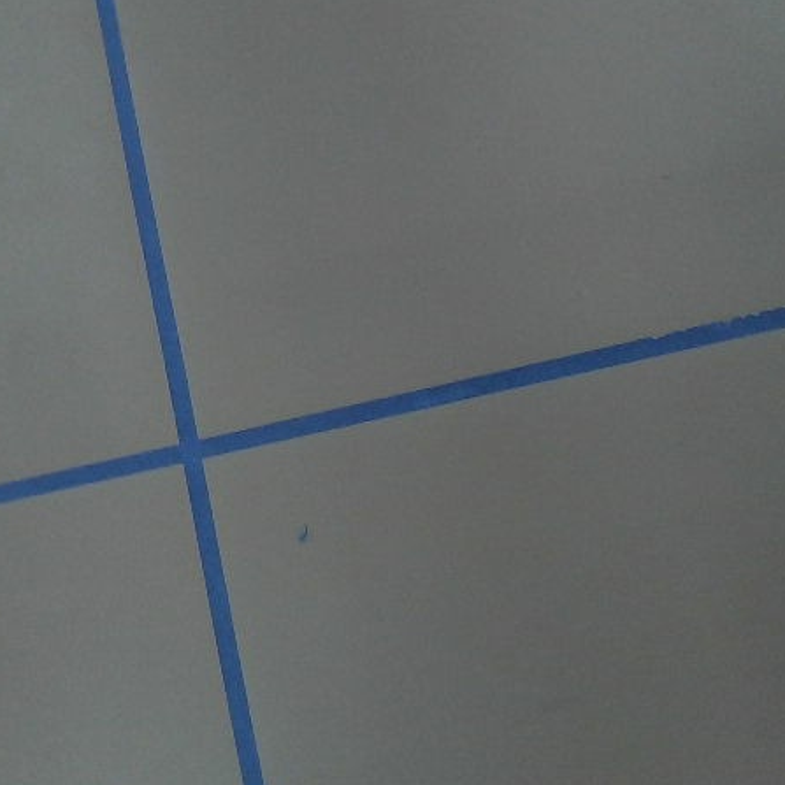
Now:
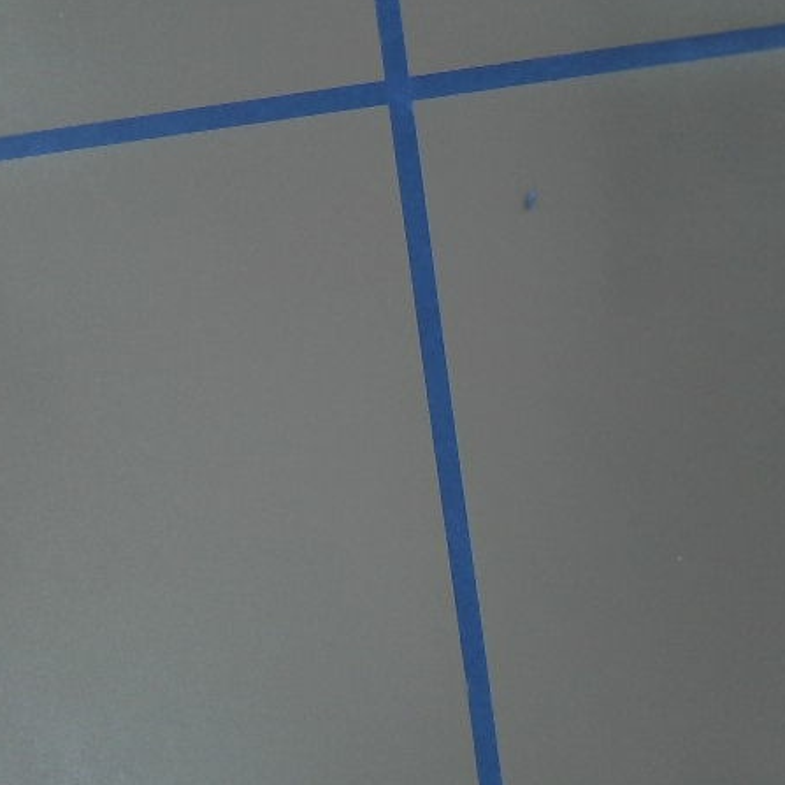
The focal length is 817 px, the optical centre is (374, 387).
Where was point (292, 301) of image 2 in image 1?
[116, 633]
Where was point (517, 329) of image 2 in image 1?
[304, 647]
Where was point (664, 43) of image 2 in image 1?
[405, 394]
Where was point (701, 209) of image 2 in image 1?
[451, 533]
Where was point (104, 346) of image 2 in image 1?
out of view
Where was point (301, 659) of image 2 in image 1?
out of view
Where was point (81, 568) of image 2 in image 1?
out of view
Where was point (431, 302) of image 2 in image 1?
[230, 628]
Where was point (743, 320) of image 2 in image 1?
[499, 628]
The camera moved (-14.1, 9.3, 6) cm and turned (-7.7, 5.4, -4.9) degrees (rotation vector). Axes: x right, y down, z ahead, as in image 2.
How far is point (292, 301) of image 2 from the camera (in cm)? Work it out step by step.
Match in image 1: (116, 633)
Lens distortion: small
Corrected for the turn = (116, 633) rotated by (7.7, -5.4, 4.9) degrees = (22, 498)
Parallax in x = 22 - 292 = -270 px
Pixels from centre = 22 - 374 = -352 px
Depth = (focal length * move right - pixels from centre * move ahead) / parallax = (817 * (-14.1) - (-352) * 6) / (-270) = (-11519.7 - (-2112)) / (-270) = -9407.7 / (-270) = 34.8 cm
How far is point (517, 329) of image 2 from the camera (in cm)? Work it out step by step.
Match in image 1: (304, 647)
Lens distortion: small
Corrected for the turn = (304, 647) rotated by (7.7, -5.4, 4.9) degrees = (212, 523)
Parallax in x = 212 - 517 = -305 px
Pixels from centre = 212 - 374 = -162 px
Depth = (focal length * move right - pixels from centre * move ahead) / parallax = (817 * (-14.1) - (-162) * 6) / (-305) = (-11519.7 - (-972)) / (-305) = -10547.7 / (-305) = 34.6 cm
